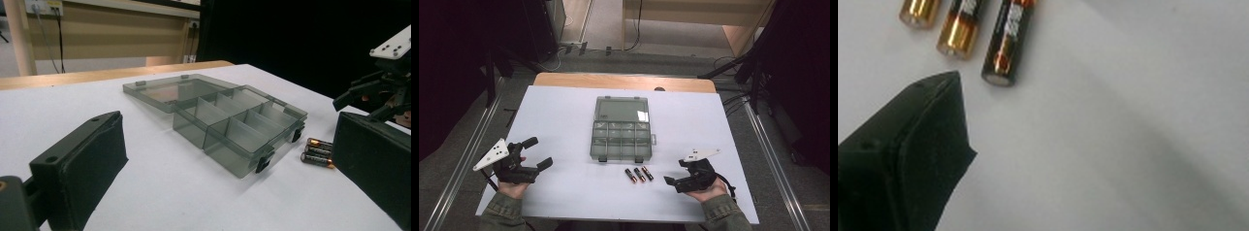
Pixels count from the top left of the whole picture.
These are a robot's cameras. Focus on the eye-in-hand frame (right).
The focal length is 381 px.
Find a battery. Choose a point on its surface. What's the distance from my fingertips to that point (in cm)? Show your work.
Where the fingertips would meet: at (1113, 130), depth ≈ 11.2 cm
Battery: at (1010, 27), depth ≈ 15.6 cm
Ahead = object depth - fingertip depth = 15.6 - 11.2 = 4.4 cm
Right of the fingertips ≈ -3.9 cm
Down from the fingertips ≈ -3.9 cm
Straight-line distance = sqrt(ahead^2 + right^2 + down^2) = sqrt(4.4^2 + (-3.9)^2 + (-3.9)^2) = 7.1 cm
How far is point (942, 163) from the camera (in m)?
0.085
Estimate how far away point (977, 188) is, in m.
0.146
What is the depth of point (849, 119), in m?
0.165
